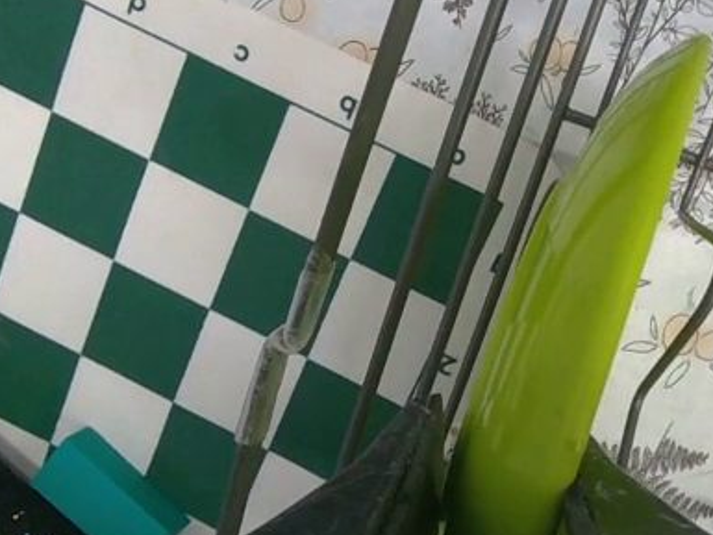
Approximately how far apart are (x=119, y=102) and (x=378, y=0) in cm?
9.1

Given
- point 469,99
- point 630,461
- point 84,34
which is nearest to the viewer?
point 469,99

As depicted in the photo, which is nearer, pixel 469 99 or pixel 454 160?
pixel 469 99

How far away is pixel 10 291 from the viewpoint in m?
0.301

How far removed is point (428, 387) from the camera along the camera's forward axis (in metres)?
0.229

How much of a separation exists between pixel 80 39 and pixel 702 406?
0.755ft

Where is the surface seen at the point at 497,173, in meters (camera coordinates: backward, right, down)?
(-0.218, 0.039, -0.026)

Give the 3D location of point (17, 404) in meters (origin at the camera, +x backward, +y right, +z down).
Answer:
(-0.307, -0.119, 0.050)

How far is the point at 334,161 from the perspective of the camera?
258 millimetres

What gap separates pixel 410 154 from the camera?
0.820ft

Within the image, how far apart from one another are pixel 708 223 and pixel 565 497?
15.7 cm

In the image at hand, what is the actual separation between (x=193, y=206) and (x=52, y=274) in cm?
5.9

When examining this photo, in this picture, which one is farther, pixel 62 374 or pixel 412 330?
pixel 62 374

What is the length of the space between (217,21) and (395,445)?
0.186 metres

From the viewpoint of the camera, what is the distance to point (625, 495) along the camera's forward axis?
9.0 cm

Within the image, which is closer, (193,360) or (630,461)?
(630,461)

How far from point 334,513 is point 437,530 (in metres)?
0.034

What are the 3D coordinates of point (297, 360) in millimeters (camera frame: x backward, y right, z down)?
(-271, -18, 31)

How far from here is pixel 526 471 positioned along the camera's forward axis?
9.7 cm

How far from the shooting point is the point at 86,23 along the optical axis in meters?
0.277

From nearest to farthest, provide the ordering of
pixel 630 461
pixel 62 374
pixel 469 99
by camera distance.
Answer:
pixel 469 99, pixel 630 461, pixel 62 374

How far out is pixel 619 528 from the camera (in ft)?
0.263

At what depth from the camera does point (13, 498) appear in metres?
0.288
